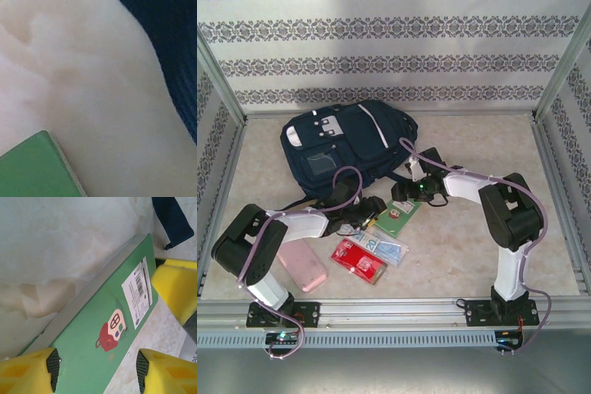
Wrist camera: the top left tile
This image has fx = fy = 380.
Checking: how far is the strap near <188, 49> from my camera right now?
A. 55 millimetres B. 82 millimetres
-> B
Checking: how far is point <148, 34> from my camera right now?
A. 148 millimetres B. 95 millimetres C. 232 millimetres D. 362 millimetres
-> B
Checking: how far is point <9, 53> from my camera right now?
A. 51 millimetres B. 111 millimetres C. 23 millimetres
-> B
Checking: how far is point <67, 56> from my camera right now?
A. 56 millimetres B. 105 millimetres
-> B
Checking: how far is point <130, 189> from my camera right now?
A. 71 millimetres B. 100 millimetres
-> B
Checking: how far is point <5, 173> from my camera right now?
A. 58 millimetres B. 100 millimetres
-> B
